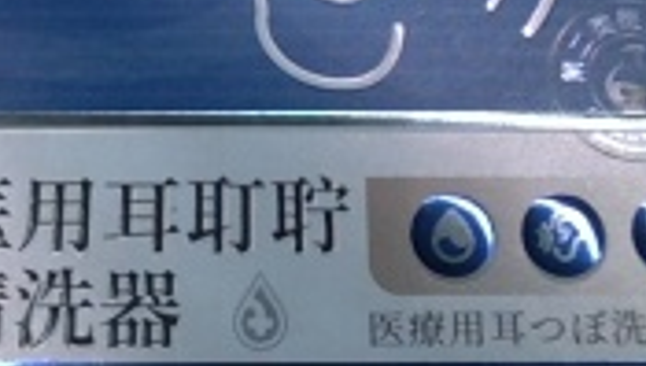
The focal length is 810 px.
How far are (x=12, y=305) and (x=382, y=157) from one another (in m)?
0.035

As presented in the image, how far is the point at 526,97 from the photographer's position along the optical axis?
0.074 meters

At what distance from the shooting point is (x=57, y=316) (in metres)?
0.067

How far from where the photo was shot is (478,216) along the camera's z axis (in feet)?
0.237

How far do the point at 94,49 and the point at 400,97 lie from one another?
1.10 inches

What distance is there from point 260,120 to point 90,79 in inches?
0.62

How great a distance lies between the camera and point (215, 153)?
0.232 ft

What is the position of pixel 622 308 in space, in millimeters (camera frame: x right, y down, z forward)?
(25, 11, 73)

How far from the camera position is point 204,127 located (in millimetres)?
71

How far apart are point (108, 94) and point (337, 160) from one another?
2.1cm

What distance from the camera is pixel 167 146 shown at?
70 millimetres

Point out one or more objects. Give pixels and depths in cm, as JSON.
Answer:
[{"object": "box", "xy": [304, 149], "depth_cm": 7.2}]

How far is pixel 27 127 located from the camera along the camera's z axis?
0.227 ft

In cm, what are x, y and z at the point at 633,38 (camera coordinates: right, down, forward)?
(2.8, -1.3, 7.6)

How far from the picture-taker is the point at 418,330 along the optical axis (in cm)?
7.0
